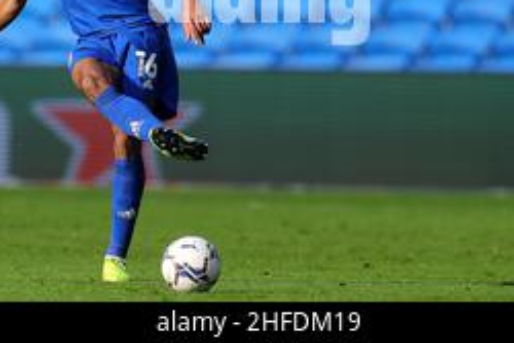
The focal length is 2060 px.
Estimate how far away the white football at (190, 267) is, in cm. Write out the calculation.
Edges: (160, 264), (221, 263)
Real size ≈ 29.6 cm
Apparent size = √((221 − 160)² + (264 − 263)²) = 61 px
Distance = focal length × real size / apparent size = 2060 × 29.6 / 61 = 999.6 cm
